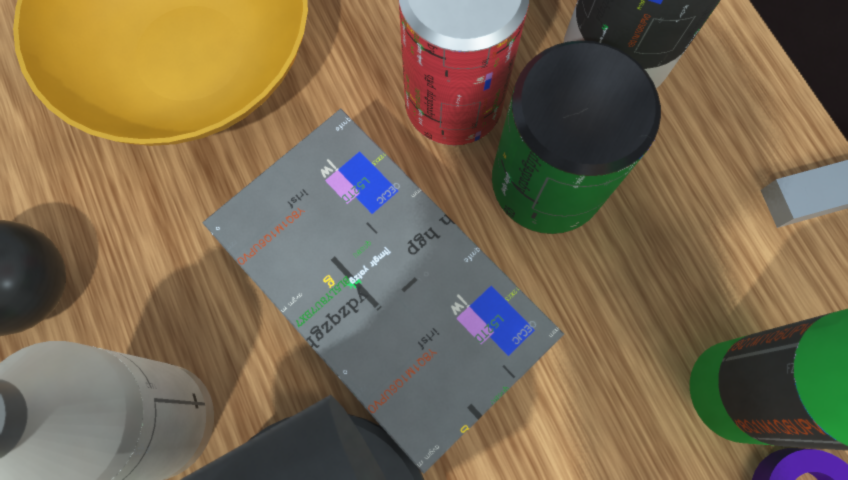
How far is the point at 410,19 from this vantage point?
0.322m

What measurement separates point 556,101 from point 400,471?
0.207m

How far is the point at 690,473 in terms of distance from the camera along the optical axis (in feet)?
1.241

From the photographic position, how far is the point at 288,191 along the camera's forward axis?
361 mm

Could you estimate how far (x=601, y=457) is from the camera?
14.99 inches

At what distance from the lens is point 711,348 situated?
39.0cm

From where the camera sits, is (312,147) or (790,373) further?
(312,147)

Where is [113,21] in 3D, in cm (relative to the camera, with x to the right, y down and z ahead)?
(-21.3, -15.0, 44.8)

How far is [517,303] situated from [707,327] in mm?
139

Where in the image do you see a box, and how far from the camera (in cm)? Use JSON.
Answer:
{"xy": [383, 287], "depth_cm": 34.6}

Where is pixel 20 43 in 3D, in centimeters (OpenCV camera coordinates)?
(-24.4, -11.9, 39.5)

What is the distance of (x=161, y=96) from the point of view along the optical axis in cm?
43.9

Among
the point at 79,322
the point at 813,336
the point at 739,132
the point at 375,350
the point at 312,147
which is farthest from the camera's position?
the point at 739,132

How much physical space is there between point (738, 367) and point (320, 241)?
0.744 ft

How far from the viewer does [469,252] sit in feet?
1.152

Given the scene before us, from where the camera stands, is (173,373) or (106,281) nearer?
(173,373)

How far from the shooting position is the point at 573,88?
0.323m

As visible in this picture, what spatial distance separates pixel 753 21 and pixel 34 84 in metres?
0.472
